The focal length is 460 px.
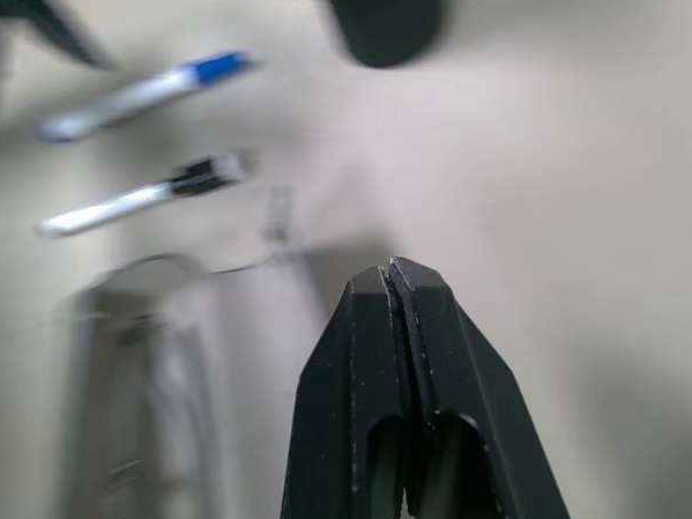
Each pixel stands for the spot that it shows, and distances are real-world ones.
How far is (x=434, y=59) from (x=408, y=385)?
183 millimetres

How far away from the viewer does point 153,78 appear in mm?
263

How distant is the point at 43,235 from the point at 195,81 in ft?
0.378

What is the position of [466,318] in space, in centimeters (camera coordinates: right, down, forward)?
(1.9, 1.0, 7.4)

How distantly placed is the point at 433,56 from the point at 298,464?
0.200 m

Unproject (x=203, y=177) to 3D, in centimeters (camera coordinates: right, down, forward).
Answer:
(-6.8, -3.9, 21.6)

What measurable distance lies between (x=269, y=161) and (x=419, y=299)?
15.5 centimetres

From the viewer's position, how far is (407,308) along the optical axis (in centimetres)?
7.5

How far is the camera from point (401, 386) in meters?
0.065

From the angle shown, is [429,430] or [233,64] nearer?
[429,430]

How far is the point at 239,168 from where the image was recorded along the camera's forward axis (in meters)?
0.217

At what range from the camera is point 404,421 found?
0.060 m

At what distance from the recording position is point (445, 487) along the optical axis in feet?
0.205

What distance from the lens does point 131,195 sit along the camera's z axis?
0.746ft

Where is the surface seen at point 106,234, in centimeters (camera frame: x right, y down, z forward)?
(-11.7, -1.2, 22.1)

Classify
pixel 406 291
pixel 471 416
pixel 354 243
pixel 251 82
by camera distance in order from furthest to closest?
1. pixel 251 82
2. pixel 354 243
3. pixel 406 291
4. pixel 471 416

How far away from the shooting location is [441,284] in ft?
0.259

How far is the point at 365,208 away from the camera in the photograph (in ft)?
0.607

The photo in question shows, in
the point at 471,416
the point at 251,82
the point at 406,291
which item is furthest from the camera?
the point at 251,82

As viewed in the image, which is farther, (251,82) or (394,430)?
(251,82)

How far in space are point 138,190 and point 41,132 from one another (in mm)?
106

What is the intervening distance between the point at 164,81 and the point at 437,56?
0.496 ft

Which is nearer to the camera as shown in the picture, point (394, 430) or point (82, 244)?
point (394, 430)
